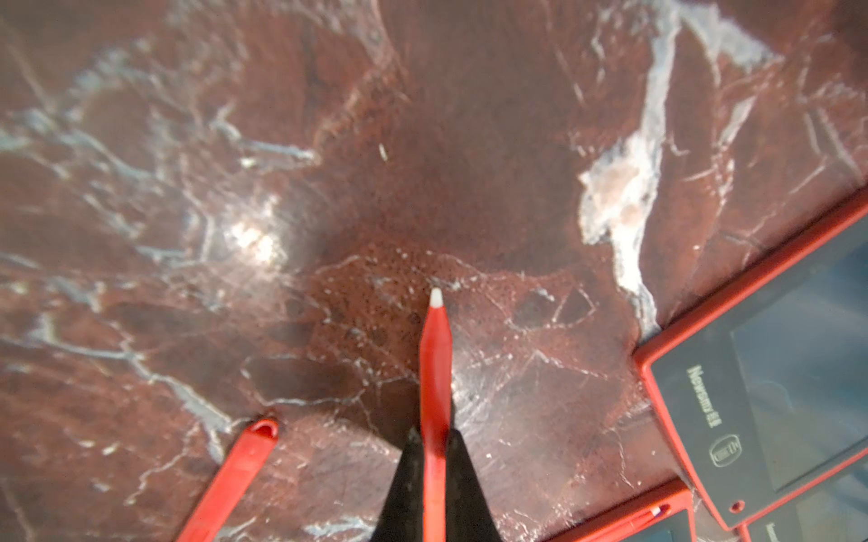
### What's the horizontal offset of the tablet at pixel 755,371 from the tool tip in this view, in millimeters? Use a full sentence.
I need to move sideways to line up with the tablet at pixel 755,371, and the move is 110 mm to the right.

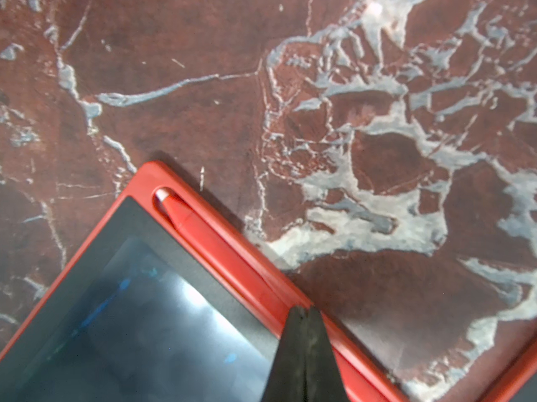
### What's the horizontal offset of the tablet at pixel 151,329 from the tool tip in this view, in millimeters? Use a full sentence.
I need to move sideways to line up with the tablet at pixel 151,329, and the move is 58 mm to the left.

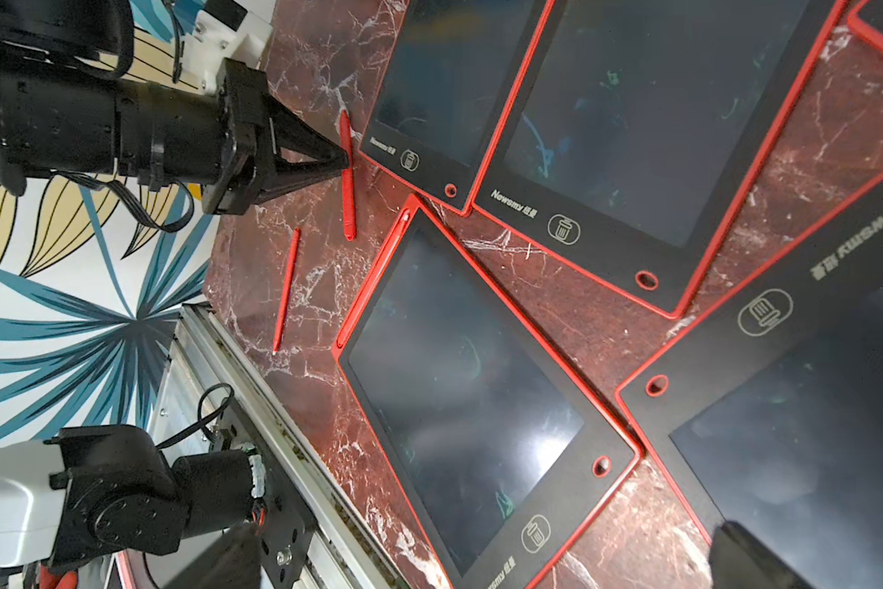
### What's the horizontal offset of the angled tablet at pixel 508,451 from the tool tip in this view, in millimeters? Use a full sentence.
I need to move sideways to line up with the angled tablet at pixel 508,451, and the move is 14 mm to the right.

